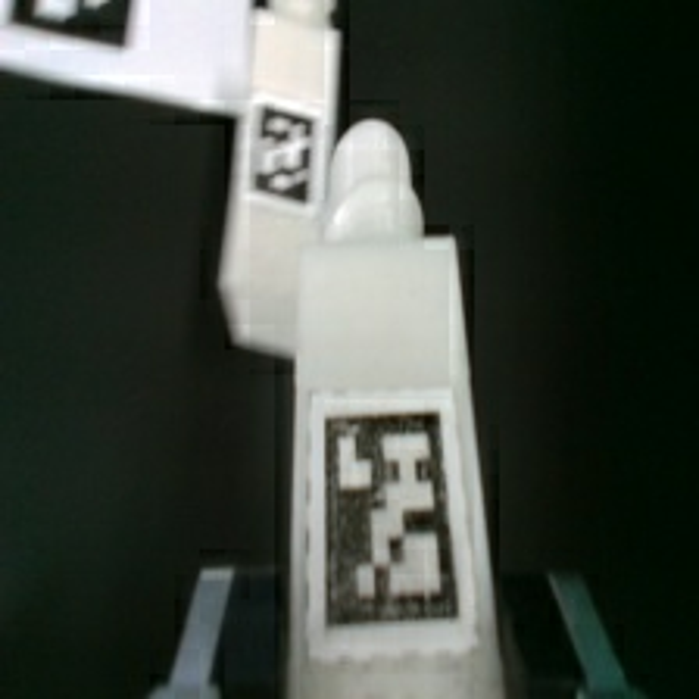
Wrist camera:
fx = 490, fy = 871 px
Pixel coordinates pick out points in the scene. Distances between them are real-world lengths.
line length point [42, 628] to point [541, 397] ... 17.2 centimetres
point [126, 210] depth (from camera) ... 18.2 centimetres
farther from lens, point [541, 397] or point [14, 522] ... point [541, 397]
